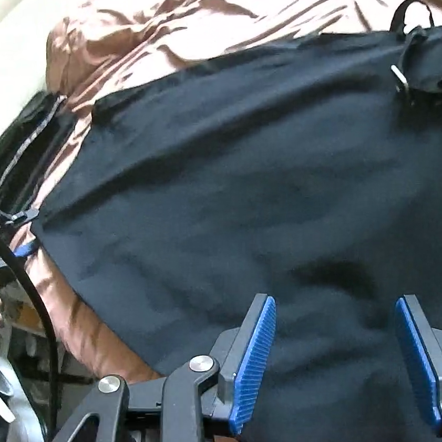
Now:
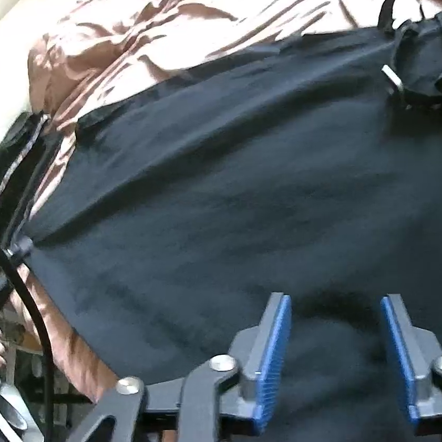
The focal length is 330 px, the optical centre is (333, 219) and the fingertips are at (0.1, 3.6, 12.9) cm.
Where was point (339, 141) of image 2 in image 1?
[347, 130]
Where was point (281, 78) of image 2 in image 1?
[296, 72]
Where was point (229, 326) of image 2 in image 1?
[234, 291]
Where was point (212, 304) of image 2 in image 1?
[219, 271]
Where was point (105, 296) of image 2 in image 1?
[112, 264]
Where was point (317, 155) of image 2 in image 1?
[326, 142]
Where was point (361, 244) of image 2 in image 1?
[362, 220]
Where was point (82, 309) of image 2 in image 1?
[88, 275]
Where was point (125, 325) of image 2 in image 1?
[131, 290]
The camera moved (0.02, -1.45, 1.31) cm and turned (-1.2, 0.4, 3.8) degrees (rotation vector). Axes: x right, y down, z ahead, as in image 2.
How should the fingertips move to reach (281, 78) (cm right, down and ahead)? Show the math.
In image 1: (296, 72)
Lens distortion: large, but it has little effect on this depth
With the camera's turn undone = (296, 72) rotated by (1.2, -0.4, -3.8) degrees = (283, 66)
Disparity in y = 66 - 78 = -12 px
Pixels from centre = 66 - 219 = -153 px
Depth = (focal length * move down - pixels from centre * move ahead) / disparity = (330 * (-1.45) - (-153) * 1.31) / (-12) = (-478.5 - (-200.43)) / (-12) = -278.07 / (-12) = 23.2 cm
Right of the camera ~ -4.0 cm
Down from the camera ~ -10.7 cm
Offset = (right, down, depth) - fingertips = (-4.0, -10.7, 23.2) - (0.1, 3.6, 12.9) = (-4.1, -14.3, 10.3) cm
Is that point where the fingertips would close? no
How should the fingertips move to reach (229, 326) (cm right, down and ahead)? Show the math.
In image 1: (234, 291)
Lens distortion: too large to triangulate
Estimated depth ~ 14.2 cm
Right of the camera ~ -4.8 cm
Down from the camera ~ 5.0 cm
Offset = (right, down, depth) - fingertips = (-4.8, 5.0, 14.2) - (0.1, 3.6, 12.9) = (-4.9, 1.4, 1.3) cm
Is that point where the fingertips would close? maybe
